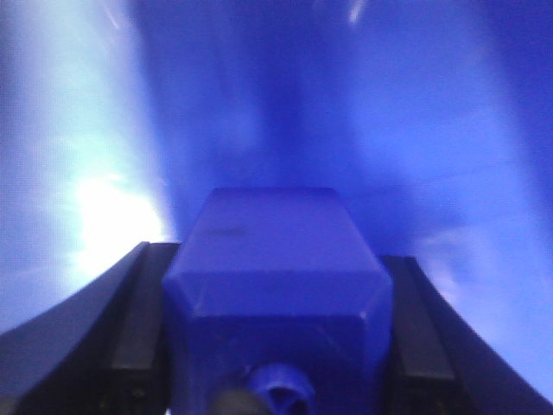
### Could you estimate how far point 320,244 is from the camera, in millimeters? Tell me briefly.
The distance from the camera to point 320,244 is 88 millimeters.

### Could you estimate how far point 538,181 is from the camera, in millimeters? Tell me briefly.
The distance from the camera to point 538,181 is 219 millimeters.

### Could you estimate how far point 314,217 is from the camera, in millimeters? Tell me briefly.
The distance from the camera to point 314,217 is 102 millimeters.

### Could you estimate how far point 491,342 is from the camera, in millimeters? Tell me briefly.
The distance from the camera to point 491,342 is 195 millimeters.

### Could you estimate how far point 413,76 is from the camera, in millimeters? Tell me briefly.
The distance from the camera to point 413,76 is 229 millimeters.

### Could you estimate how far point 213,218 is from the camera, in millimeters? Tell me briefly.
The distance from the camera to point 213,218 is 100 millimeters.

